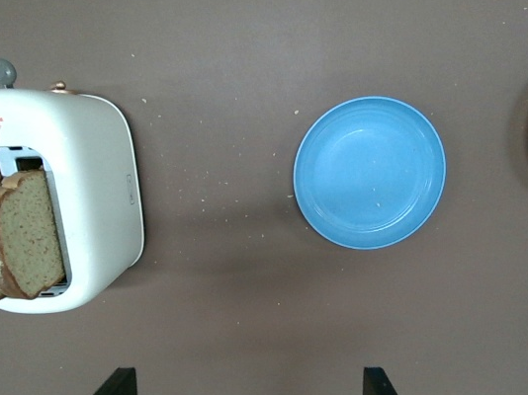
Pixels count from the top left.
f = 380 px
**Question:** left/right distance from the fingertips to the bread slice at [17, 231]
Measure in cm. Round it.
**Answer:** I need to move sideways to line up with the bread slice at [17, 231], and the move is 21 cm left.

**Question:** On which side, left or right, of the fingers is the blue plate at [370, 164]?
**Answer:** Aligning the TCP with the blue plate at [370, 164] requires a shift to the right.

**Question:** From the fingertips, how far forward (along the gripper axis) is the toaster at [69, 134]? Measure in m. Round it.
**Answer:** The axial distance from the jaws to the toaster at [69, 134] is 0.20 m.

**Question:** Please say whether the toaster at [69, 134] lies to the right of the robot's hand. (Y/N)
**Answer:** N

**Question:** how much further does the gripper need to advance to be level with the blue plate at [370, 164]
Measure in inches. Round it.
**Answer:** In the pointing direction, the distance still to close between the jaws and the blue plate at [370, 164] is 14 in.

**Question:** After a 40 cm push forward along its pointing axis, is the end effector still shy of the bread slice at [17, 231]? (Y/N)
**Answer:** N

